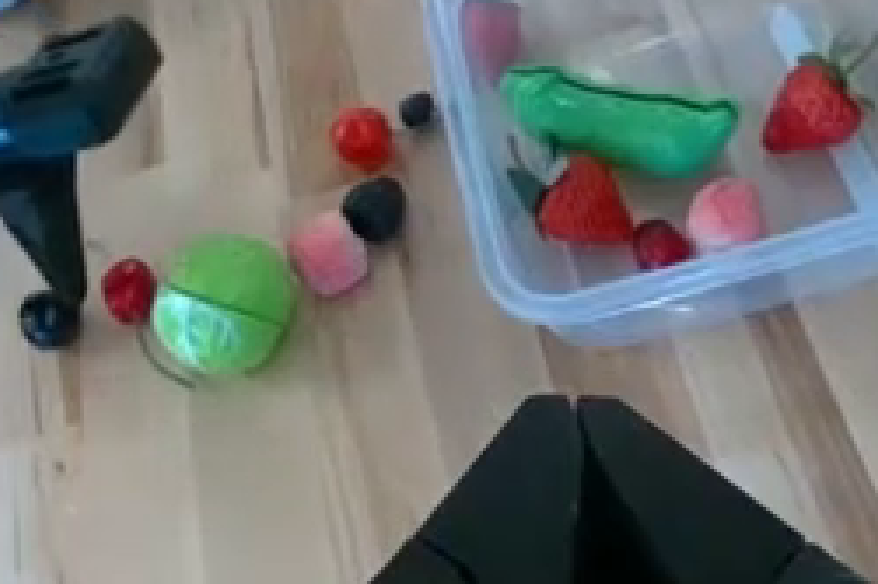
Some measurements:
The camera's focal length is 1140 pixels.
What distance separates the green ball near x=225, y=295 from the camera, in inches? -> 15.9
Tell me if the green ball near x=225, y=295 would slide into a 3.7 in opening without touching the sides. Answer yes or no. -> Yes.
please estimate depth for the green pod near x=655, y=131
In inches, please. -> 16.1
